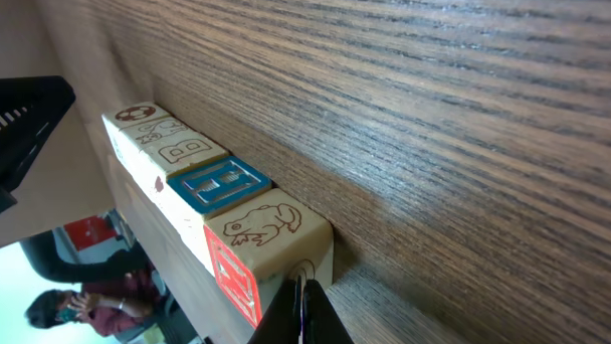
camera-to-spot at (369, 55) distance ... 7 cm
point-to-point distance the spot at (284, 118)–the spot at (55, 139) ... 56 cm
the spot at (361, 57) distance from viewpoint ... 7 cm
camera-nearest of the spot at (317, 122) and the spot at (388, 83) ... the spot at (388, 83)
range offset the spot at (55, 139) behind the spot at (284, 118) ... 41 cm
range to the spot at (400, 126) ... 7 cm
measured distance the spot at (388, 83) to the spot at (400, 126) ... 1 cm
